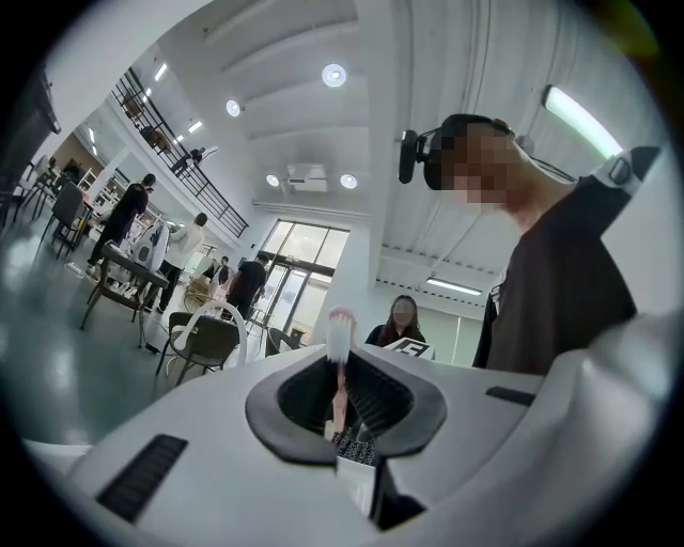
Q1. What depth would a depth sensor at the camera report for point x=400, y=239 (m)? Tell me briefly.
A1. The camera is separated from point x=400, y=239 by 2.63 m.

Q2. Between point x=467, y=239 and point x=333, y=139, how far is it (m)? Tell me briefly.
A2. The actual distance between point x=333, y=139 and point x=467, y=239 is close to 4.33 m.

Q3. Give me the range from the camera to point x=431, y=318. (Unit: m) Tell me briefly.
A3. Point x=431, y=318 appears at a camera distance of 4.09 m.

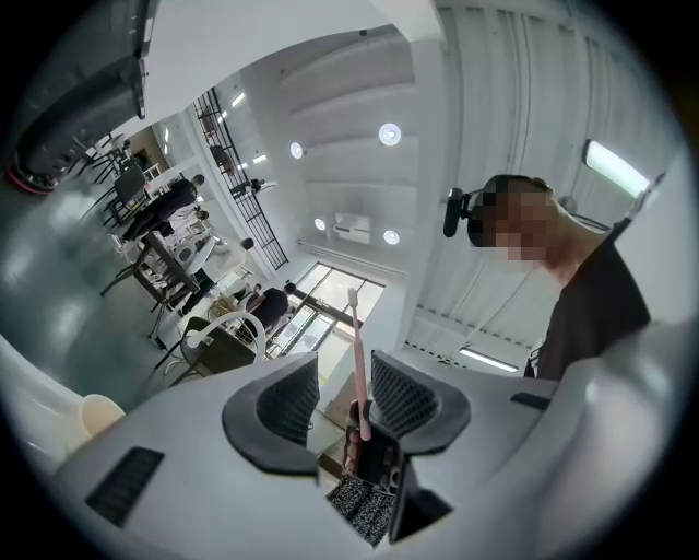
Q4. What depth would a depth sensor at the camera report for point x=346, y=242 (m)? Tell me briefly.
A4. The camera is separated from point x=346, y=242 by 6.66 m.

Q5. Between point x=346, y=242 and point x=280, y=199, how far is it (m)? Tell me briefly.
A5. The actual distance between point x=280, y=199 and point x=346, y=242 is close to 3.20 m.

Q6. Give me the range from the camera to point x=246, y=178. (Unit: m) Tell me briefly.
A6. Point x=246, y=178 appears at a camera distance of 4.60 m.

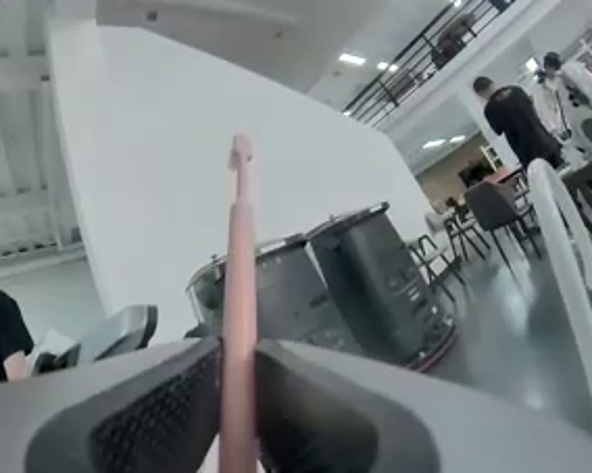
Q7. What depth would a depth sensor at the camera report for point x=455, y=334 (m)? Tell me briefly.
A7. The camera is separated from point x=455, y=334 by 1.98 m.

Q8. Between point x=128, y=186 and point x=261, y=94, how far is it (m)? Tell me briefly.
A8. The actual distance between point x=261, y=94 and point x=128, y=186 is close to 2.26 m.

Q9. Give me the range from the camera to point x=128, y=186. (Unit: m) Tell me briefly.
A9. Point x=128, y=186 appears at a camera distance of 0.98 m.

